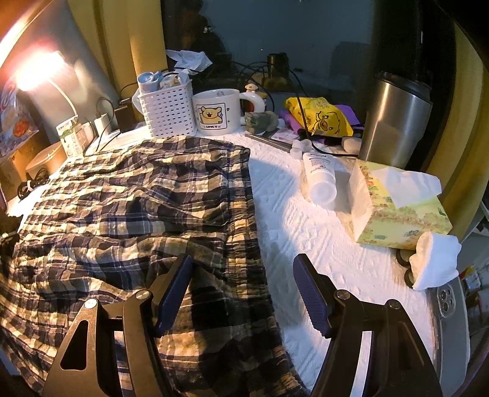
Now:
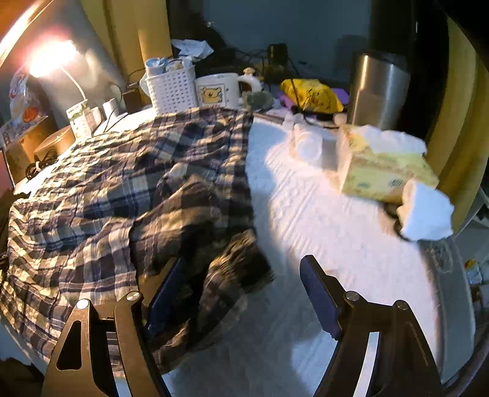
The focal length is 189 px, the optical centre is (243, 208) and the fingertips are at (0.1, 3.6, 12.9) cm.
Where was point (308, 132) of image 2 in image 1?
[322, 171]
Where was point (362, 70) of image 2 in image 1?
[382, 99]
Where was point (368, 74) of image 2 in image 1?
[388, 105]
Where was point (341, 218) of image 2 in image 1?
[355, 273]
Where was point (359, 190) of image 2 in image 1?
[375, 241]
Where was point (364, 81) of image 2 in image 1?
[383, 112]
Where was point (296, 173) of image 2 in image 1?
[309, 220]
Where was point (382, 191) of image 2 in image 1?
[397, 240]
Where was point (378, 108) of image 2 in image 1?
[396, 142]
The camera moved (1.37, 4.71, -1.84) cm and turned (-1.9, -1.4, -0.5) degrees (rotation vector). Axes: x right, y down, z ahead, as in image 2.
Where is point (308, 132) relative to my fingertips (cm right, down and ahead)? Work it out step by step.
In image 1: (322, 171)
Lens distortion: too large to triangulate
Estimated depth: about 21.3 cm
Right of the camera: about 8.3 cm
Down from the camera: about -9.6 cm
Offset = (right, down, depth) - fingertips = (8.3, -9.6, 21.3) - (0.1, 3.6, 12.9) = (8.2, -13.2, 8.4) cm
Between the fingers? no
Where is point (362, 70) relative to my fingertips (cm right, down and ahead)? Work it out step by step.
In image 1: (382, 99)
Lens distortion: too large to triangulate
Estimated depth: about 15.6 cm
Right of the camera: about 15.4 cm
Down from the camera: about -17.9 cm
Offset = (right, down, depth) - fingertips = (15.4, -17.9, 15.6) - (0.1, 3.6, 12.9) = (15.3, -21.5, 2.7) cm
Between the fingers? no
